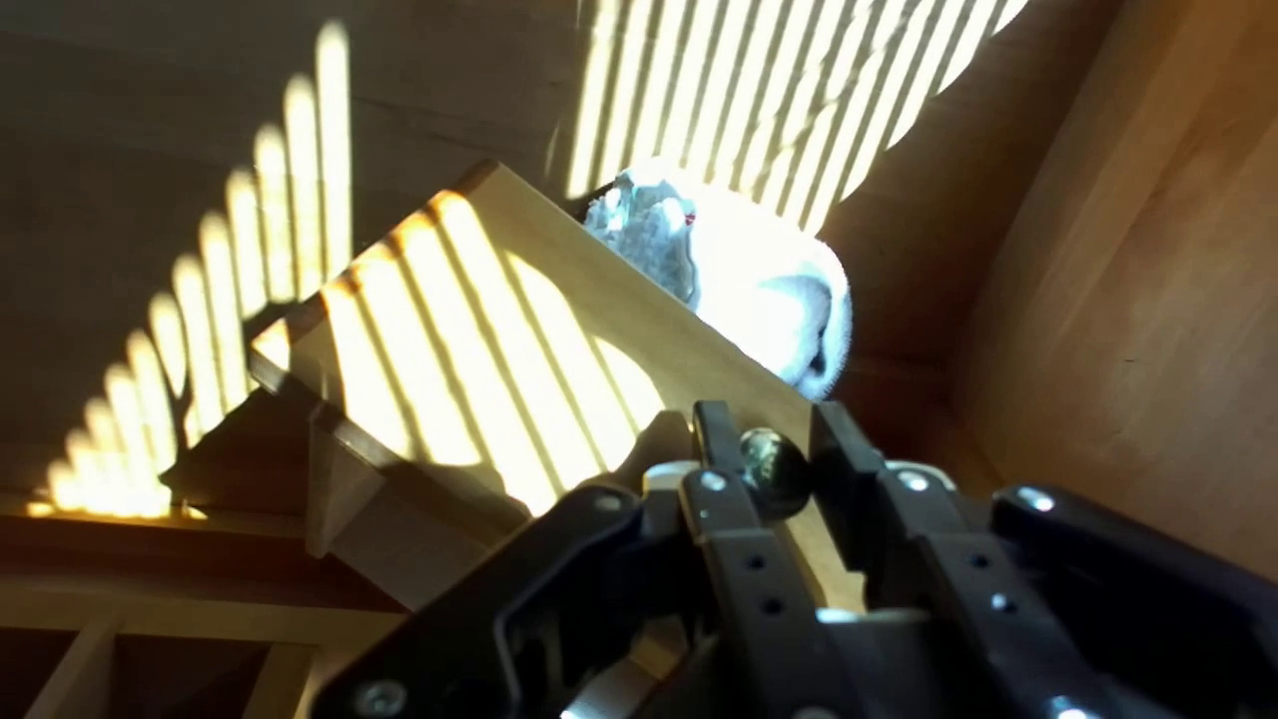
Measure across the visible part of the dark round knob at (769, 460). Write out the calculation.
Actual size ~ 2.1 cm
Endpoints: (753, 428), (796, 513)
Size in the image = sqrt((796 - 753)**2 + (513 - 428)**2) = 95 px
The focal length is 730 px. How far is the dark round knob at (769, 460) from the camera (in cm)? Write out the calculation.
Distance = focal length * actual size / size in the image = 730 * 2.1 / 95 = 16.1 cm
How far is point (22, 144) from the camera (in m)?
0.33
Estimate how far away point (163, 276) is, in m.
0.37
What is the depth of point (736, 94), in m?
0.34
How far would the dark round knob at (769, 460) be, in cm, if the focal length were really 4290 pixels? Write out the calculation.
Distance = focal length * actual size / size in the image = 4290 * 2.1 / 95 = 94.8 cm
